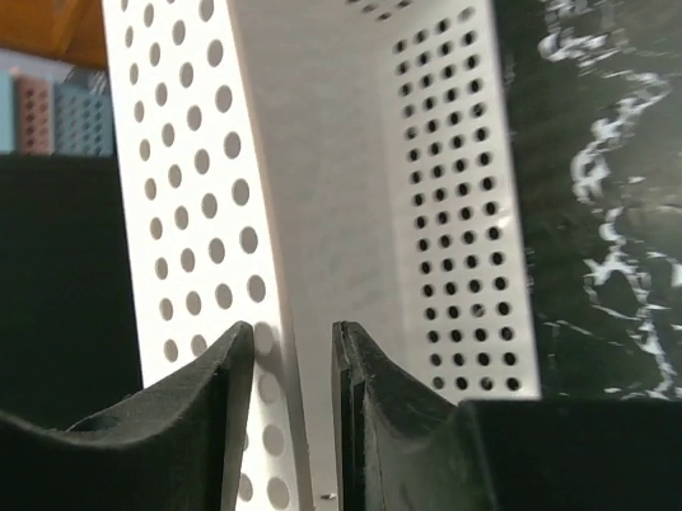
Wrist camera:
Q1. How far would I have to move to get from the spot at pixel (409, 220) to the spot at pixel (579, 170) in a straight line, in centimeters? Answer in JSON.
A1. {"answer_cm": 10.1}

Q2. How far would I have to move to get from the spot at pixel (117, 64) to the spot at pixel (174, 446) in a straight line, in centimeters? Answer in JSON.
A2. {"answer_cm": 17.5}

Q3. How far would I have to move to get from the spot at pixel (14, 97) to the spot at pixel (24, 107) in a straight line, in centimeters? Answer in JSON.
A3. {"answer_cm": 1.5}

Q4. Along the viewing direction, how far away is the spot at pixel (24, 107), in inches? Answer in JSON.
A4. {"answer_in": 23.2}

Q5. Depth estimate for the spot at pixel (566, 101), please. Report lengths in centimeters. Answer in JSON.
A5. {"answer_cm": 27.1}

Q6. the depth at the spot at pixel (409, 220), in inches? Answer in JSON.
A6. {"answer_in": 12.7}

